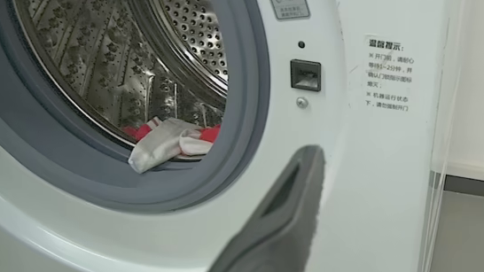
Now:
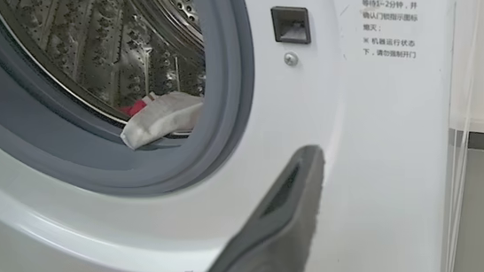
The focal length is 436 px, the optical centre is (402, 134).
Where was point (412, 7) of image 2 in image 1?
[408, 71]
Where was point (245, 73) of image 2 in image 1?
[260, 110]
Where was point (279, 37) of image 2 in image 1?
[294, 84]
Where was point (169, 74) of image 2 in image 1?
[168, 100]
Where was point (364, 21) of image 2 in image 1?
[369, 79]
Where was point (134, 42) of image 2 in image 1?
[137, 68]
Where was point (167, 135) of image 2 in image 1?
[172, 159]
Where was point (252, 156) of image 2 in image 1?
[255, 182]
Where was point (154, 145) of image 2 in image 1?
[162, 168]
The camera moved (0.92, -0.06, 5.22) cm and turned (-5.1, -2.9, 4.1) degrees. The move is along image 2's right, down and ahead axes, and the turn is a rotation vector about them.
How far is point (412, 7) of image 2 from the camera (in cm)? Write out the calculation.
Same point in image 1: (408, 71)
Lens distortion: small
Corrected for the turn = (408, 71) rotated by (5.1, 2.9, -4.1) degrees = (424, 30)
Shift in y = 30 - 7 = 23 px
Pixels from centre = 30 - 134 = -104 px
Depth = (focal length * move down - pixels from centre * move ahead) / shift = (436 * (-0.06) - (-104) * 5.22) / 23 = (-26.16 - (-542.88)) / 23 = 516.72 / 23 = 22.5 cm
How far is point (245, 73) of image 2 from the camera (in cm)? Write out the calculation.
Same point in image 1: (260, 110)
Lens distortion: small
Corrected for the turn = (260, 110) rotated by (5.1, 2.9, -4.1) degrees = (280, 81)
Shift in x = 280 - 245 = 35 px
Pixels from centre = 280 - 402 = -122 px
Depth = (focal length * move right - pixels from centre * move ahead) / shift = (436 * 0.92 - (-122) * 5.22) / 35 = (401.12 - (-636.84)) / 35 = 1037.96 / 35 = 29.7 cm
